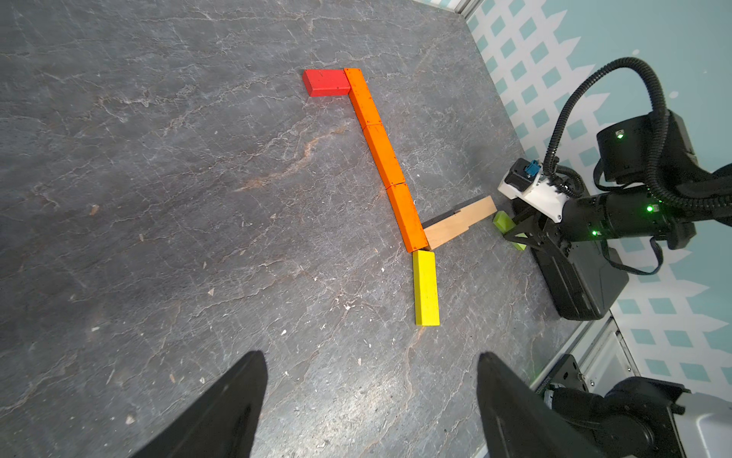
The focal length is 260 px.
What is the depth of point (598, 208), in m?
0.33
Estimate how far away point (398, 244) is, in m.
0.35
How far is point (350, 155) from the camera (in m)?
0.35
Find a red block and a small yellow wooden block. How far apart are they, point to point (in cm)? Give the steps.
Red block: at (324, 81), depth ≈ 34.9 cm
Small yellow wooden block: at (423, 258), depth ≈ 34.3 cm
Difference across the image ≈ 26.2 cm
Depth difference = 34.9 - 34.3 = 0.6 cm
Straight-line distance = √(difference across the image² + depth difference²) = √(26.2² + 0.6²) = 26.2 cm
